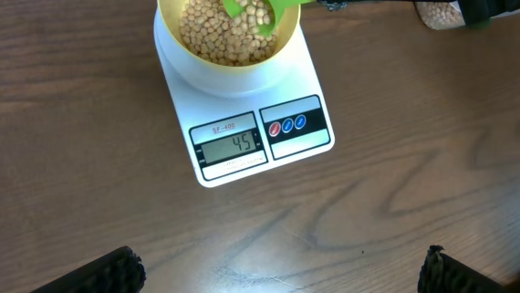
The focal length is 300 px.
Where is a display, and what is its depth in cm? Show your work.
Position in the image: (236, 144)
Endpoints: (204, 154), (253, 139)
Size in pixels = √((253 − 204)² + (154 − 139)²) = 51 px
True size ≈ 5.1 cm
Distance = focal length × true size ÷ size in pixels = 300 × 5.1 ÷ 51 = 30.0 cm
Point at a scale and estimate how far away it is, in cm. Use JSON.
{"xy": [254, 131], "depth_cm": 30.7}
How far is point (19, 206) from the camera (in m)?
0.274
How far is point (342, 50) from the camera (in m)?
0.358
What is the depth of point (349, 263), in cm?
33.4
